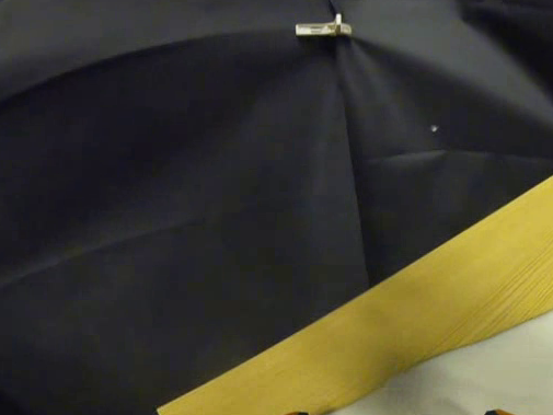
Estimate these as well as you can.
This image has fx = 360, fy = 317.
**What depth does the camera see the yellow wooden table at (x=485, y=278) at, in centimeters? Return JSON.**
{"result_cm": 24.6}

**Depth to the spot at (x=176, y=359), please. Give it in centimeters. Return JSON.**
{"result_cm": 64.8}

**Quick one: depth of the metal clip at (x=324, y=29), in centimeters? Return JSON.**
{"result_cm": 52.1}

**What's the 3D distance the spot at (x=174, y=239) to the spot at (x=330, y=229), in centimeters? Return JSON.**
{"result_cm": 29.3}

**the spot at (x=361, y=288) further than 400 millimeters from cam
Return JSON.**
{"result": true}

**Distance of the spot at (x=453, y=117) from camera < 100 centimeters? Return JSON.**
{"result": true}

